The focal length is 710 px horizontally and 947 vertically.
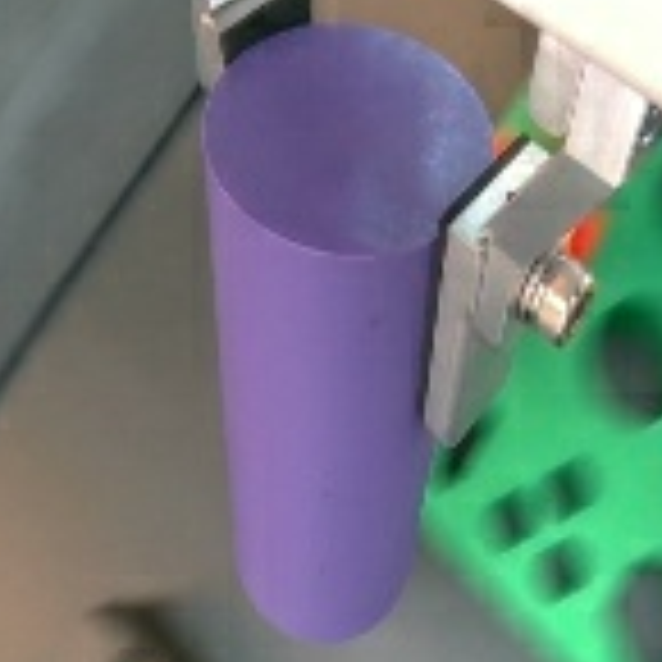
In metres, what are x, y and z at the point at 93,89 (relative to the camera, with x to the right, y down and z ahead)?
(-0.158, -0.120, 0.485)

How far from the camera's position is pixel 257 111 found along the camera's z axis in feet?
0.404

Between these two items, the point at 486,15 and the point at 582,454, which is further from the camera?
the point at 486,15

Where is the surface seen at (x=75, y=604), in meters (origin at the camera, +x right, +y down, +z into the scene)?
(-0.167, 0.134, 0.452)

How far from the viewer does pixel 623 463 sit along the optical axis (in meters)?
0.366

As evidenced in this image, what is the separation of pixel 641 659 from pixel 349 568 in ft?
0.978

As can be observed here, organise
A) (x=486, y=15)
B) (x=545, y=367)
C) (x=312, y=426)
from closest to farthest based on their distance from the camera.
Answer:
(x=312, y=426) < (x=545, y=367) < (x=486, y=15)

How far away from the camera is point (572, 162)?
0.107 m

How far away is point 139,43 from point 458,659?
0.363 metres

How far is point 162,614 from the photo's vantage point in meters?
0.440

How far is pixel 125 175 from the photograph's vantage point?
502mm

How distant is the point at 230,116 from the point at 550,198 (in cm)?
5.3

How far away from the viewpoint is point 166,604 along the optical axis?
442mm

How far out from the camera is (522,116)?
413 millimetres

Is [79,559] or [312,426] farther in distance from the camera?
[79,559]

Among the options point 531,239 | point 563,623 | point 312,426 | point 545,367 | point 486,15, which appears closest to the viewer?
point 531,239

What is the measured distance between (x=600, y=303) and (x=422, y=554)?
0.484 feet

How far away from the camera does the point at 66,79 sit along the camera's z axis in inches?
18.80

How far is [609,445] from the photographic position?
1.210 feet

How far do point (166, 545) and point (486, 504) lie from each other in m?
0.206

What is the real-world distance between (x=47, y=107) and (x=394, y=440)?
412 millimetres

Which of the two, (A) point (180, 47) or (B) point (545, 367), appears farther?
(A) point (180, 47)

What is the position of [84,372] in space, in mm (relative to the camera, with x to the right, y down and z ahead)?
(-169, 22, 486)
